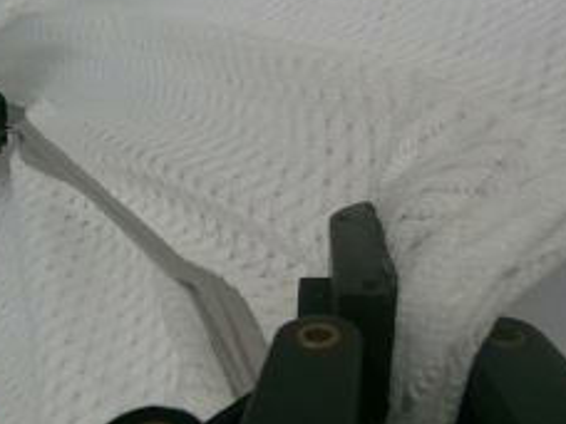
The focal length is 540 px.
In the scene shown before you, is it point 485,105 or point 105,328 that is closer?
point 485,105

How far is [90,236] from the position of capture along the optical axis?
218mm

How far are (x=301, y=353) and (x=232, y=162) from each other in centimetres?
13.1

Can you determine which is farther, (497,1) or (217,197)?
(217,197)

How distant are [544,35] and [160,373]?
15.4 centimetres

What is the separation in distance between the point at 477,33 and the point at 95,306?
160mm

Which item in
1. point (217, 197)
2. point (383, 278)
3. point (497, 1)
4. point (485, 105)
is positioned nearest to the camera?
point (383, 278)

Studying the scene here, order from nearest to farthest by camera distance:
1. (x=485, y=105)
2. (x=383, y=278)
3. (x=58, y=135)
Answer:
(x=383, y=278), (x=485, y=105), (x=58, y=135)

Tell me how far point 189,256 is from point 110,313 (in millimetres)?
37

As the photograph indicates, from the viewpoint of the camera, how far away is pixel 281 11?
21.5cm

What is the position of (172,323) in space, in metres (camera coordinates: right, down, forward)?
(-0.035, 0.036, 0.177)

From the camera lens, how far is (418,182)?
0.128 m

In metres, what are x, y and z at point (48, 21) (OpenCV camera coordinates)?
(-0.124, -0.102, 0.300)

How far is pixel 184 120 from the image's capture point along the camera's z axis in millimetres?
216

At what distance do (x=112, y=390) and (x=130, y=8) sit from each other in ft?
0.608

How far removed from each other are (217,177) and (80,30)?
140 millimetres

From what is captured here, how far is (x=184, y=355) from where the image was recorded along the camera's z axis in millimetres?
170

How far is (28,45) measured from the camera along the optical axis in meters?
0.307

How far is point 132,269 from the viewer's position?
0.201 meters

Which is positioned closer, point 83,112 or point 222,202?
point 222,202

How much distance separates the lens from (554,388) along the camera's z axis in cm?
5.9

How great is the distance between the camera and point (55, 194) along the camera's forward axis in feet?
0.778

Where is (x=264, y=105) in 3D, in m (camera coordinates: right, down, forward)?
(-0.006, -0.038, 0.195)
